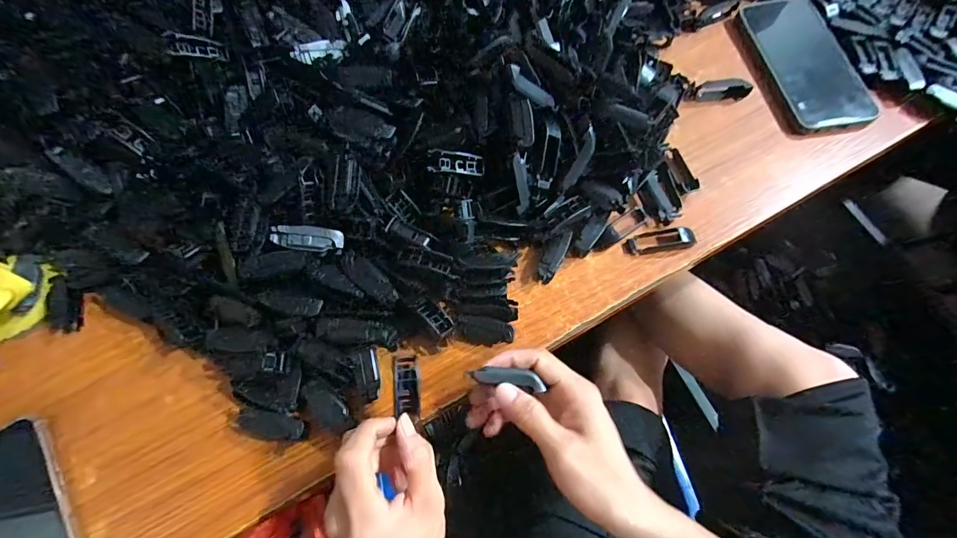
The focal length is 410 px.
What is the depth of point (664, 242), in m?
0.344
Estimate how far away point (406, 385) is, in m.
0.268
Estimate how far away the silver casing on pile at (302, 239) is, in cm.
29.9
